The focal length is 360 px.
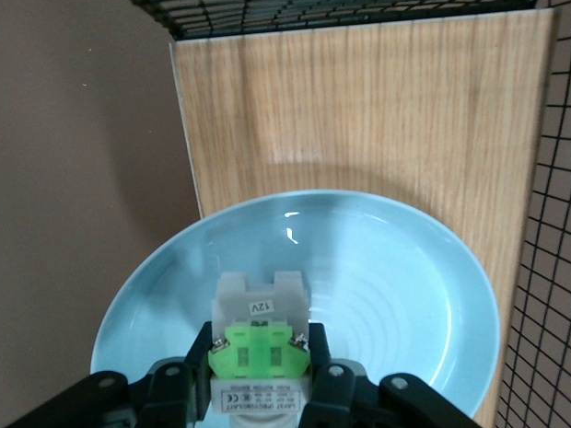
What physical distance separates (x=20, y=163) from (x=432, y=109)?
30.1 cm

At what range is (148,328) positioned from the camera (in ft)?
0.52

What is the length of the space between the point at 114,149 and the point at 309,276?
0.683 ft

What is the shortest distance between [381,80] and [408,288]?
0.315 feet

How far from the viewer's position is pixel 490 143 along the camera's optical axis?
6.19 inches

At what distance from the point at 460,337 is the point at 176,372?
14.0 centimetres

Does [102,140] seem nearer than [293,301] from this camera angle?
No

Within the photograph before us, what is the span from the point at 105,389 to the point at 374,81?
0.467 ft

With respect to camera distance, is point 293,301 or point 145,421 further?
point 293,301

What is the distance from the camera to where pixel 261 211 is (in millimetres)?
150

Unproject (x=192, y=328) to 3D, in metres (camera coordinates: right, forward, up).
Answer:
(-0.043, 0.166, -0.053)

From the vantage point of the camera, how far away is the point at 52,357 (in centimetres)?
34.1

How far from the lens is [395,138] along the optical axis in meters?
0.15

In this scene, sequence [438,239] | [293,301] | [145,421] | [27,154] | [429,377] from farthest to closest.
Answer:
[27,154]
[429,377]
[438,239]
[293,301]
[145,421]

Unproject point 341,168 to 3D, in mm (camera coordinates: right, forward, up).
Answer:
(24, 152, 19)

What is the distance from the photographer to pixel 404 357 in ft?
0.61

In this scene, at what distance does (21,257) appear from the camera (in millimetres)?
305

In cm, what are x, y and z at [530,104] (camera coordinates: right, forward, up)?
(10.6, 15.4, 4.7)

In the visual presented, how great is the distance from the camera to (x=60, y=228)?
301mm

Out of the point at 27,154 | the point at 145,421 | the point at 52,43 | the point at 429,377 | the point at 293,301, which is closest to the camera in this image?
the point at 145,421

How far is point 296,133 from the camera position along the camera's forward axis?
14.5 cm

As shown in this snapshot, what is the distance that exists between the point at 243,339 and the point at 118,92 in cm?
23.0
